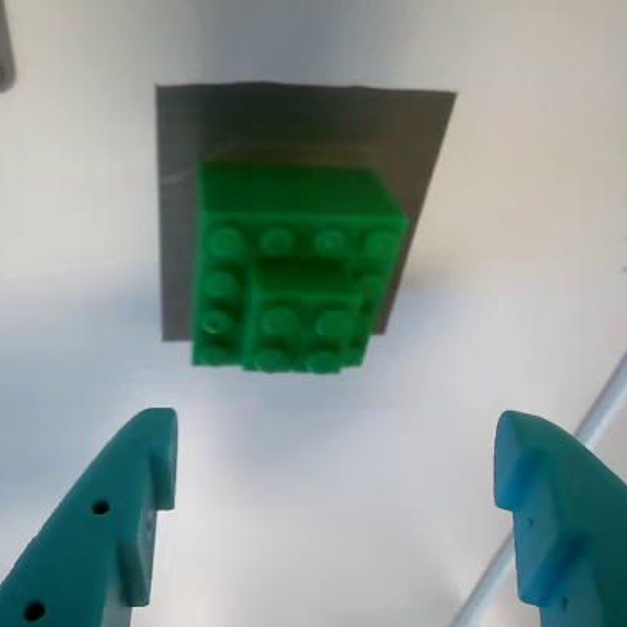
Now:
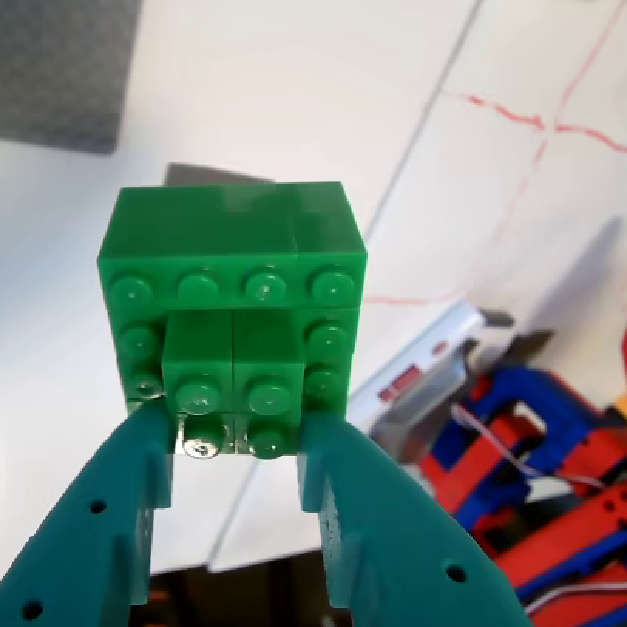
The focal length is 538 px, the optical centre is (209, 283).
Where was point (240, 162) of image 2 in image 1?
[344, 55]
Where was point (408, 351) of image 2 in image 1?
out of view
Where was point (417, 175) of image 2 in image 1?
out of view
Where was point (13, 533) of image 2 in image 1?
out of view
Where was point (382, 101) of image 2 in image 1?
out of view
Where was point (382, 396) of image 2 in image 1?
out of view
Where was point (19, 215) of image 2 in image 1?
out of view
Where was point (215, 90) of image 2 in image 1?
out of view
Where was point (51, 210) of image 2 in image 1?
out of view
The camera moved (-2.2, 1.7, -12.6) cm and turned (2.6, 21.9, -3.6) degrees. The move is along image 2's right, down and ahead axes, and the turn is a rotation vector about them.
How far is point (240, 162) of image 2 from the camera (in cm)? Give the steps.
Match in image 1: (344, 55)
Lens distortion: small
With the camera's turn undone = (344, 55) rotated by (-2.6, -21.9, 3.6) degrees = (147, 91)
Disparity in x = 147 − 240 = -93 px
Pixels from centre = 147 − 209 = -62 px
Depth = (focal length × move right − pixels from centre × move ahead) ÷ disparity = (538 × (-2.2) − (-62) × (-12.6)) ÷ (-93) = (-1183.6 − 781.2) ÷ (-93) = -1964.8 ÷ (-93) = 21.1 cm
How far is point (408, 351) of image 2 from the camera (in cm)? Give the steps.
Match in image 1: out of view, so can't triangulate
Depth by eye ≈ 31.7 cm
